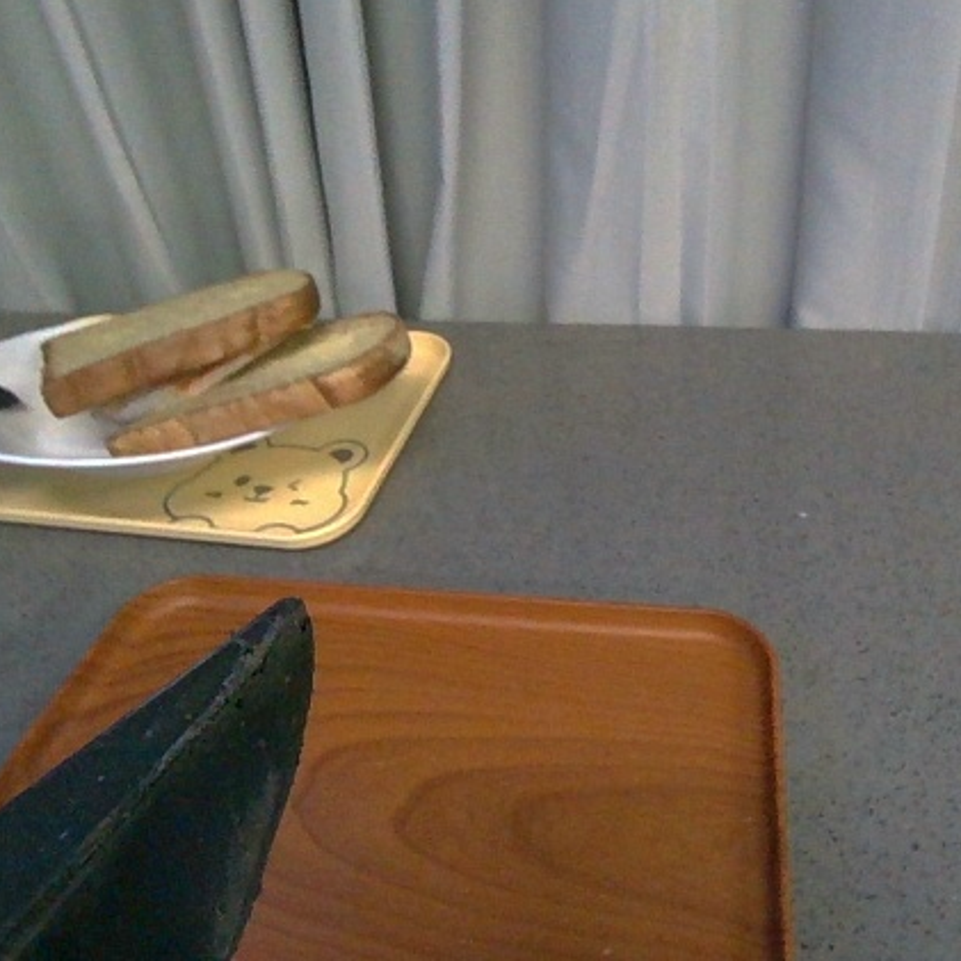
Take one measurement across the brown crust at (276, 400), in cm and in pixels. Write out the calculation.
True span ≈ 14.4 cm
Endpoints: (142, 454), (409, 347)
Span in pixels = √((409 - 142)² + (454 - 347)²) = 288 px
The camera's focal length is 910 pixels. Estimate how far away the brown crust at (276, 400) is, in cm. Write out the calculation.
Depth = focal length · true span / span in pixels = 910 · 14.4 / 288 = 45.5 cm
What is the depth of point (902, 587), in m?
0.446
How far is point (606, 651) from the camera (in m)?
0.412
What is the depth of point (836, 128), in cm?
57.0
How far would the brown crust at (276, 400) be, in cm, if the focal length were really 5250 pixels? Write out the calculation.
Depth = focal length · true span / span in pixels = 5250 · 14.4 / 288 = 262.5 cm
